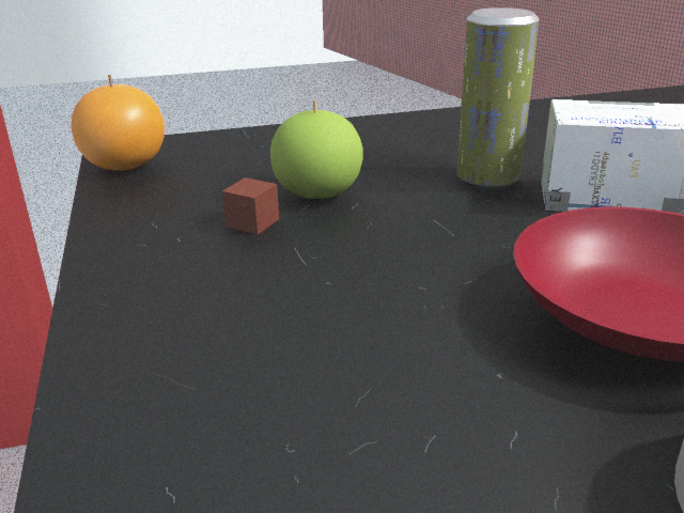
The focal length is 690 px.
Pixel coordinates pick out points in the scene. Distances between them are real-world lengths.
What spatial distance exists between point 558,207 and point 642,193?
6.0 cm

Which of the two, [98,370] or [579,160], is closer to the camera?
[98,370]

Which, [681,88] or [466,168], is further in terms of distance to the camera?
[681,88]

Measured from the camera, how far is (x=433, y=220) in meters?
0.516

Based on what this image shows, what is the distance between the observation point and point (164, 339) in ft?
1.275

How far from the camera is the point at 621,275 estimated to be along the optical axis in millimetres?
434

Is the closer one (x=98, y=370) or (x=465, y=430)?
(x=465, y=430)

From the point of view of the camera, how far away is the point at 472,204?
54.0 centimetres

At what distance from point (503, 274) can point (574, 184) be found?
116 mm

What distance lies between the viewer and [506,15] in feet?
1.677

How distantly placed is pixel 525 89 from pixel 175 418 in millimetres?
360

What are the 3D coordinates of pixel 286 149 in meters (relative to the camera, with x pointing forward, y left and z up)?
(0.518, 0.041, 0.080)

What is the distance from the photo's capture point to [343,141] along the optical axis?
0.519m

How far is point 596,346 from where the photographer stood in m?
0.376

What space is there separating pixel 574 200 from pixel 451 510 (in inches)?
12.11

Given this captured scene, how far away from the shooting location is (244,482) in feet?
0.969

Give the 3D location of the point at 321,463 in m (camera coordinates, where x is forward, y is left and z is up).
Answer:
(0.304, 0.009, -0.091)
